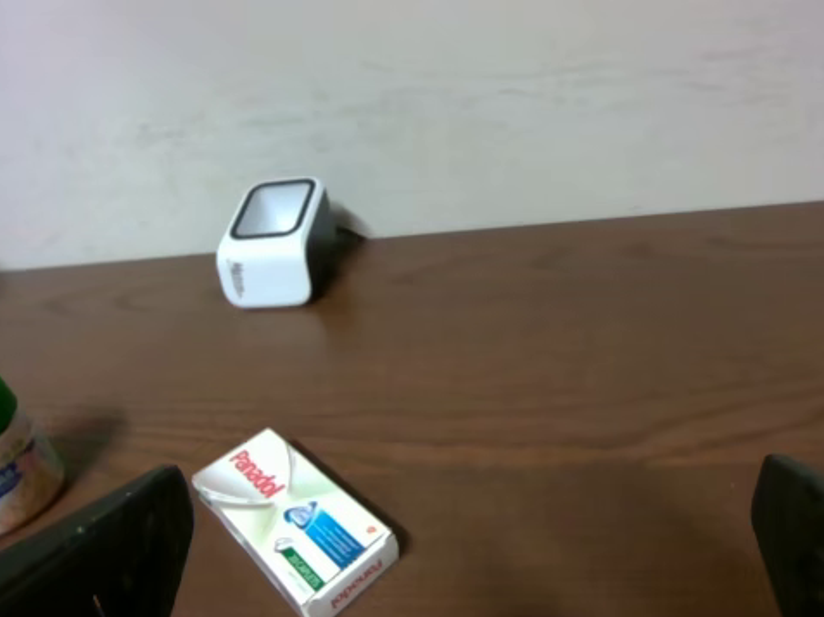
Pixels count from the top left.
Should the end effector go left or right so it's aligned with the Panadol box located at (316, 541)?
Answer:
Left, I think.
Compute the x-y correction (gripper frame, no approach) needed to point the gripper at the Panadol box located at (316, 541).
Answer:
The gripper should go 6.9 centimetres left and 13.8 centimetres down.
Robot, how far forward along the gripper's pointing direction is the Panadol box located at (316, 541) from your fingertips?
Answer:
Estimated 12.1 centimetres.
